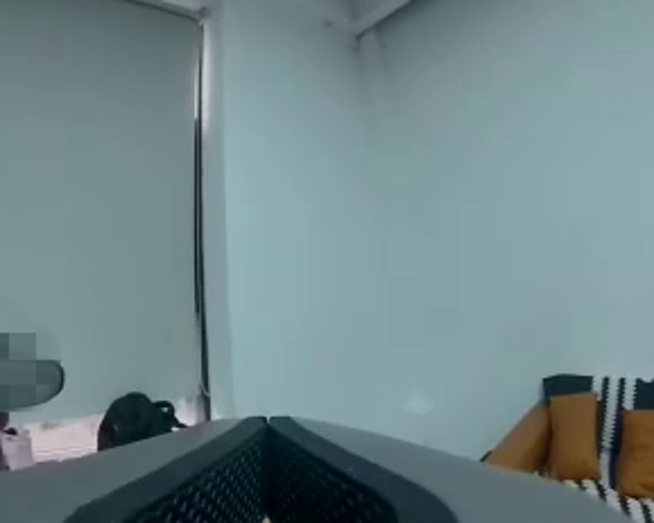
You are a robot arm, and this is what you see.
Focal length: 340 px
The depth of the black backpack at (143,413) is 1.042 m.
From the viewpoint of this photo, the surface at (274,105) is 1.506 m away.
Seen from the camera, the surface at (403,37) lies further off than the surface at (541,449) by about 0.718 m.
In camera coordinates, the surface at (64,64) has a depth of 1.041 m.
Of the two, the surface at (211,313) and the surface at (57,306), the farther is the surface at (211,313).
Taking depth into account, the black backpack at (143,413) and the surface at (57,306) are 0.513 m apart.
